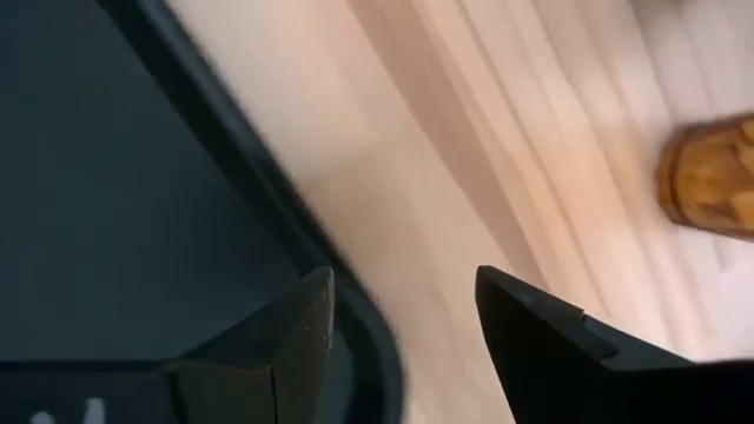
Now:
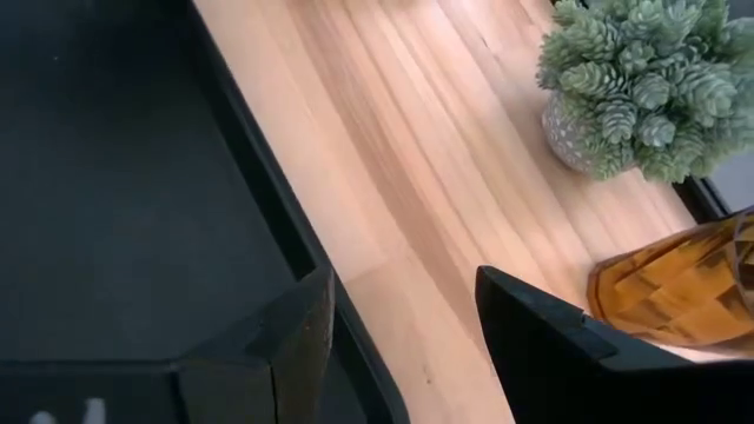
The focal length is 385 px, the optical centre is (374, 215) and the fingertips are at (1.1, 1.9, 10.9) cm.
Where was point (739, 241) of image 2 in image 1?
out of view
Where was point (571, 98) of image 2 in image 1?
out of view
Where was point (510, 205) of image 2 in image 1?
[562, 30]
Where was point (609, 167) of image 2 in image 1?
out of view
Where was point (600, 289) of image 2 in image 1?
[679, 167]
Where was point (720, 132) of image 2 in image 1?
out of view
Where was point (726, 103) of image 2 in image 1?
out of view
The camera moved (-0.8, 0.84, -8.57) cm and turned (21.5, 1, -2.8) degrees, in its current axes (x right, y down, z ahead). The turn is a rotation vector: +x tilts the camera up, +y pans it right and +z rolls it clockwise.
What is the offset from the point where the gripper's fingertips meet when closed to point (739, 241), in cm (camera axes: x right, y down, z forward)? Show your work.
Match in image 1: out of view, so can't triangulate
Estimated depth ≈ 21.2 cm
Right of the camera ≈ 20.4 cm
Down from the camera ≈ 1.4 cm
Offset = (right, down, depth) - fingertips = (20.4, 1.4, 21.2) - (1.1, 1.9, 10.9) = (19.3, -0.5, 10.3) cm
Would closing now pinch that exact spot? no
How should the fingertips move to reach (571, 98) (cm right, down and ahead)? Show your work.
Match in image 1: out of view, so can't triangulate
Estimated depth ≈ 26.6 cm
Right of the camera ≈ 13.8 cm
Down from the camera ≈ -8.2 cm
Offset = (right, down, depth) - fingertips = (13.8, -8.2, 26.6) - (1.1, 1.9, 10.9) = (12.7, -10.1, 15.7) cm
Would closing now pinch that exact spot? no
